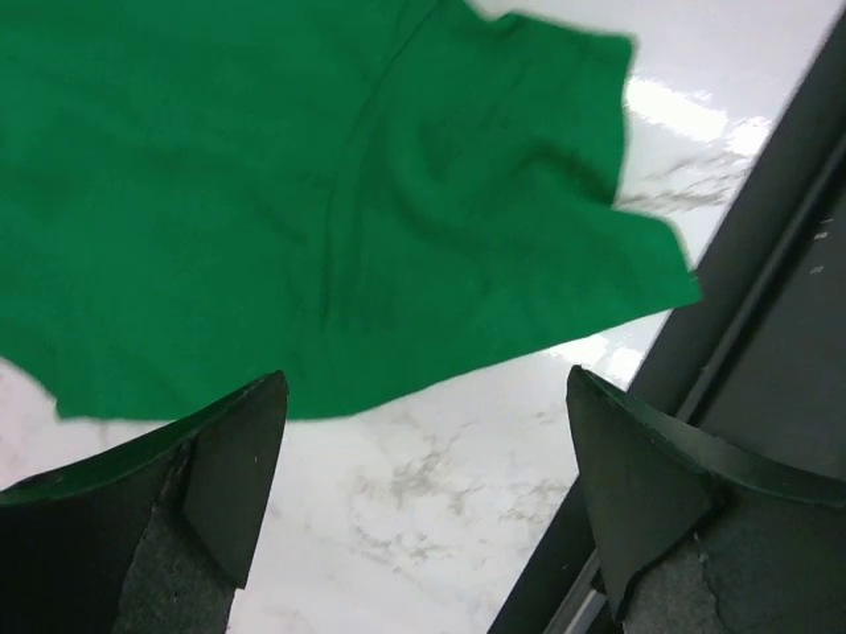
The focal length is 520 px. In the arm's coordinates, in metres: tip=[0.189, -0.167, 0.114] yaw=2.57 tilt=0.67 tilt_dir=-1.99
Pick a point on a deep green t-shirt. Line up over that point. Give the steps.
Deep green t-shirt: pixel (353, 197)
Where the gripper would land: (452, 312)
Gap right in the picture ≈ -0.045 m
Gap up in the picture ≈ 0.054 m
Picture right, in the arm's axes = (cos(yaw), sin(yaw)) = (cos(2.57), sin(2.57)) = (-0.841, 0.541)
Picture up, in the arm's axes = (-sin(yaw), cos(yaw)) = (-0.541, -0.841)
Move = gap right × picture right + gap up × picture up = -0.045 × (-0.841, 0.541) + 0.054 × (-0.541, -0.841) = (0.009, -0.070) m
Target = tip + move = (0.189, -0.167) + (0.009, -0.070) = (0.198, -0.237) m
Distance to move = √(0.009² + (-0.070)²) = 0.071 m
Lined up before moving (within 0.02 m)? 0.071 ≥ 0.02, so no
